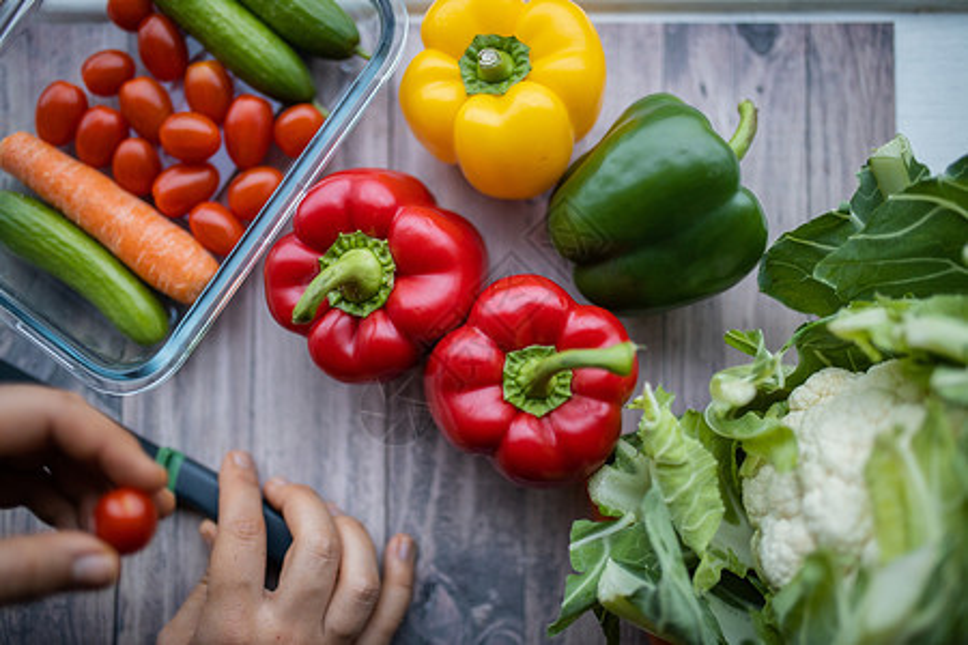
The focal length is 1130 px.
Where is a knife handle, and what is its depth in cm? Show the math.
Position in the image: (207, 495)
Edges: (136, 437), (287, 547)
Size in the image = √((287 − 136)² + (547 − 437)²) = 187 px
Actual size ≈ 7.6 cm
Distance = focal length × actual size / size in the image = 1130 × 7.6 / 187 = 45.9 cm
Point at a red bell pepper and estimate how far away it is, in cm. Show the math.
Position in the image: (373, 274)
Edges: (287, 327), (463, 218)
Size in the image = √((463 − 287)² + (327 − 218)²) = 207 px
Actual size ≈ 7.9 cm
Distance = focal length × actual size / size in the image = 1130 × 7.9 / 207 = 43.1 cm
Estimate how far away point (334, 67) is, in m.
0.478
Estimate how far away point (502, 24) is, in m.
0.436
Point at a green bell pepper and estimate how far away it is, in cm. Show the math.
Position in the image: (659, 209)
Edges: (584, 293), (751, 104)
Size in the image = √((751 − 584)² + (293 − 104)²) = 252 px
Actual size ≈ 9.5 cm
Distance = focal length × actual size / size in the image = 1130 × 9.5 / 252 = 42.6 cm
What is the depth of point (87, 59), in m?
0.482
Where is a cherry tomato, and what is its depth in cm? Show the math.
Position in the image: (248, 130)
Edges: (244, 168), (252, 95)
Size in the image = √((252 − 244)² + (168 − 95)²) = 73 px
Actual size ≈ 3.0 cm
Distance = focal length × actual size / size in the image = 1130 × 3.0 / 73 = 46.4 cm
